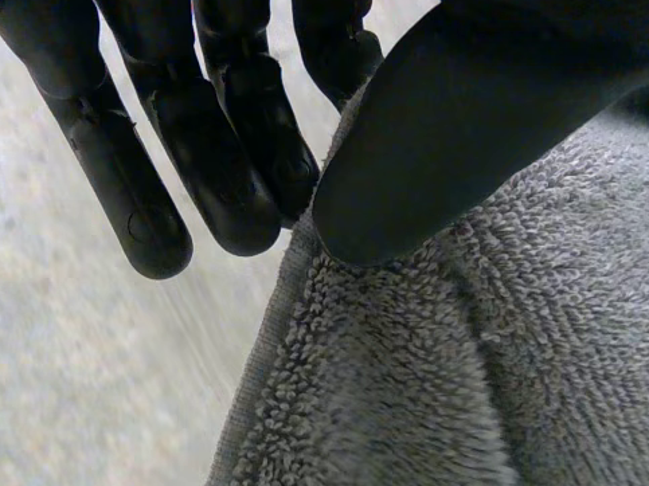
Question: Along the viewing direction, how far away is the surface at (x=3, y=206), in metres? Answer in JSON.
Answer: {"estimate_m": 0.623}

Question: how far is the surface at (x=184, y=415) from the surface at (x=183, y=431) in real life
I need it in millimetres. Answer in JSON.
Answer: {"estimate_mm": 21}

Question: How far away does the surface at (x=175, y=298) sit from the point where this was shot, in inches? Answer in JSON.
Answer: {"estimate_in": 27.7}

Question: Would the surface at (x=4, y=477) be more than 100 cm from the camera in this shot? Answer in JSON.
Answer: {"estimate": false}

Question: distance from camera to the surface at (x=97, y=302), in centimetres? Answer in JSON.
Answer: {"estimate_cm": 65.9}

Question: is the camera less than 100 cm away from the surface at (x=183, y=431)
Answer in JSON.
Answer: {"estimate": true}

